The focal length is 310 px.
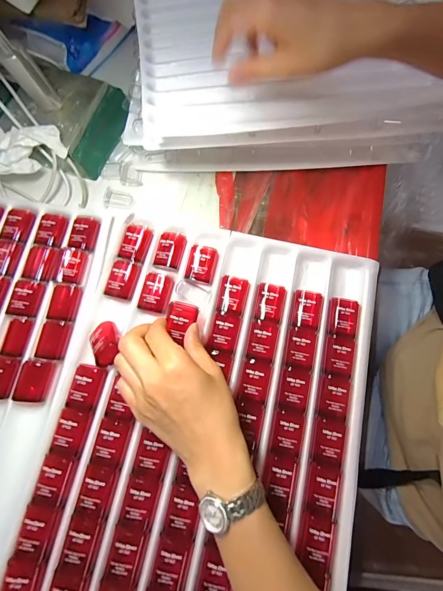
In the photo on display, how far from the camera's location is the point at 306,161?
0.383 metres

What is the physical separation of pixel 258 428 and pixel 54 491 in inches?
7.63

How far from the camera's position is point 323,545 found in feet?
0.962

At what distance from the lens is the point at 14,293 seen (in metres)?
0.384

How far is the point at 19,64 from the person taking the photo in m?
0.332

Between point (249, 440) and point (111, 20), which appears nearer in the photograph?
point (249, 440)

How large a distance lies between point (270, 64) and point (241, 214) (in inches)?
7.33

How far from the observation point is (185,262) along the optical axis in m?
0.354

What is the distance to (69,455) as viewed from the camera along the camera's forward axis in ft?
1.088

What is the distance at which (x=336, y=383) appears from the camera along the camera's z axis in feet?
1.019

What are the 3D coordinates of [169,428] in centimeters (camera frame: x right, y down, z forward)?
(-3.7, 10.0, 26.0)

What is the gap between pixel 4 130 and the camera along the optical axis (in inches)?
15.22

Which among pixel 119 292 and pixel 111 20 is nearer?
pixel 119 292

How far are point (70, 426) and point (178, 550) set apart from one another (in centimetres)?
14.8

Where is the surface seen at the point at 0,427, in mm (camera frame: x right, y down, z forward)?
(-284, 166, 468)

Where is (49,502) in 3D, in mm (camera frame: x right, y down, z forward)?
(-152, 183, 326)

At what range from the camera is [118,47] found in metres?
0.449

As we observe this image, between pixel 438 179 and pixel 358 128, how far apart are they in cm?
61.9

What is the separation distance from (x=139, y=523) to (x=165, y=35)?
0.514 m

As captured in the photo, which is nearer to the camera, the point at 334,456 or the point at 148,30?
the point at 334,456

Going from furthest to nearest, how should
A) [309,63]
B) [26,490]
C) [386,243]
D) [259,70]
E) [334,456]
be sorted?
[386,243] → [26,490] → [334,456] → [259,70] → [309,63]

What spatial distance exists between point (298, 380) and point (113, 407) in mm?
183

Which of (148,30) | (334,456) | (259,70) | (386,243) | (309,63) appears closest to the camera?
(309,63)
